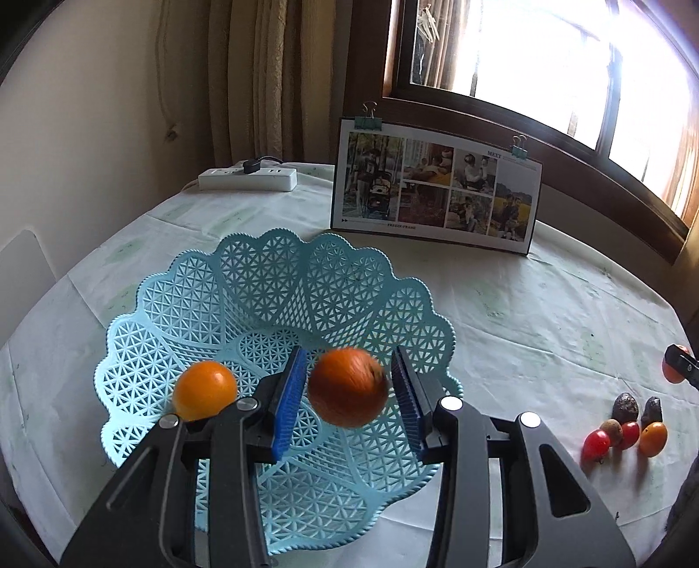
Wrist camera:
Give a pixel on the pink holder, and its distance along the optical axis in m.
I'd need a view that shows the pink holder, and this one doesn't.

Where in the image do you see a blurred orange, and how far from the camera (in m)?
(347, 387), 0.097 metres

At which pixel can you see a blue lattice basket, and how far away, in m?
(271, 289), 0.217 metres

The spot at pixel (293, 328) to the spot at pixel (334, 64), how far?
Close to 0.743 metres.

